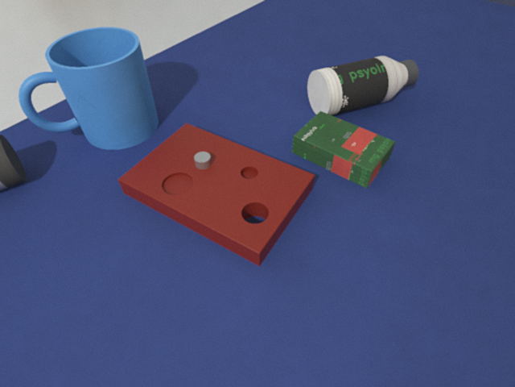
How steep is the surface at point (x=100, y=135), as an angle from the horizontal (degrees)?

88

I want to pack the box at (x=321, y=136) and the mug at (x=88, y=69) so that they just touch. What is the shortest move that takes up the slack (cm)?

15.3

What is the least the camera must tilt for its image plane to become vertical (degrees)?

48

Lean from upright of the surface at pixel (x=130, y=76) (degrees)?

1

